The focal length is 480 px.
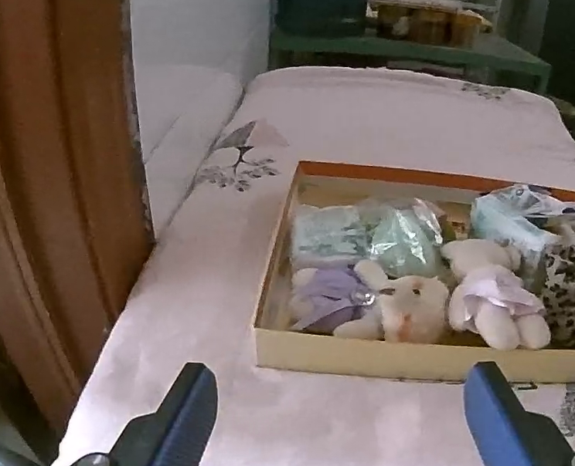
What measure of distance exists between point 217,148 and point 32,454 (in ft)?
1.52

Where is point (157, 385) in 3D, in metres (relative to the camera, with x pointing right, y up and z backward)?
(-0.082, -0.093, -0.276)

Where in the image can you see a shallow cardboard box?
(457,364)

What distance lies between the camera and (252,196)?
46.1 cm

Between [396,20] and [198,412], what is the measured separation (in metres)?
1.31

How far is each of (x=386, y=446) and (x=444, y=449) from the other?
0.03 m

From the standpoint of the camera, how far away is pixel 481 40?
4.482ft

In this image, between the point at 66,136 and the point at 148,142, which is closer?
the point at 66,136

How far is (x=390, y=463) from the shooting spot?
23.1cm

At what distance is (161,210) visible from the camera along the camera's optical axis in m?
0.42

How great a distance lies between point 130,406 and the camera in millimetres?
261

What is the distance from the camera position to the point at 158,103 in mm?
399

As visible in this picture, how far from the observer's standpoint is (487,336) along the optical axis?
0.845 feet

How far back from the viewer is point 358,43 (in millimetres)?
1200

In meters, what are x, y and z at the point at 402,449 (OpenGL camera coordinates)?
(0.061, -0.120, -0.237)

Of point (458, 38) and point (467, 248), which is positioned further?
point (458, 38)

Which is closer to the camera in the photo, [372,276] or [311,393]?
[311,393]

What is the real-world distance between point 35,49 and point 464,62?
3.925 feet
